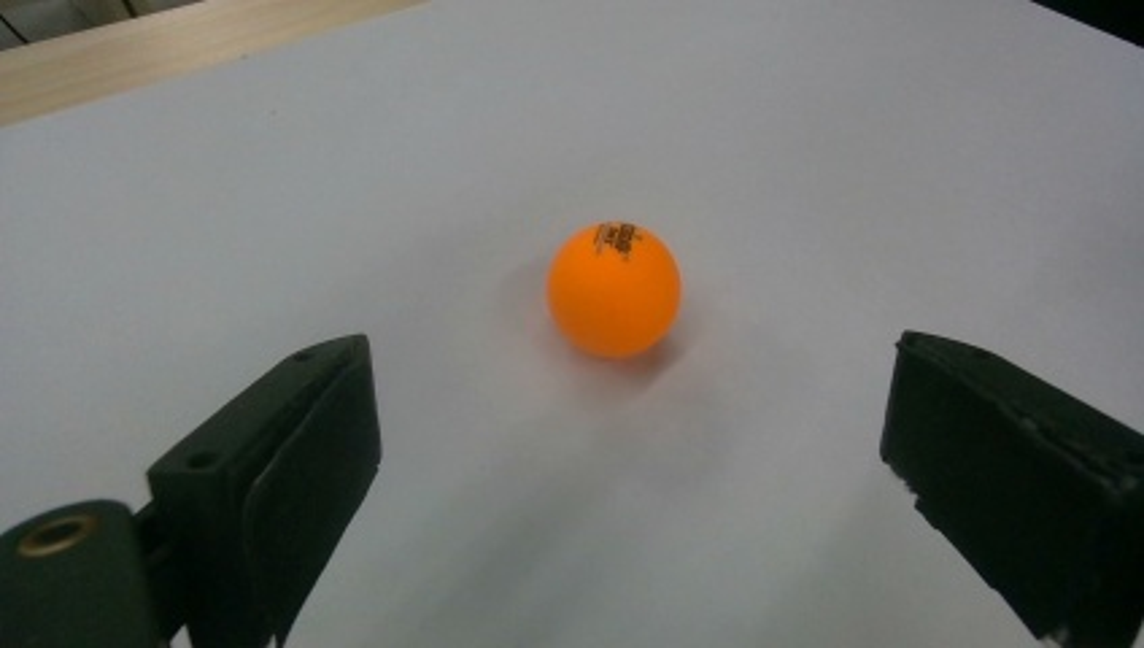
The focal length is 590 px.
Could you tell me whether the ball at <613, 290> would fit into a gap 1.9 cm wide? No.
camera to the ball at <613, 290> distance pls 6.2 in.
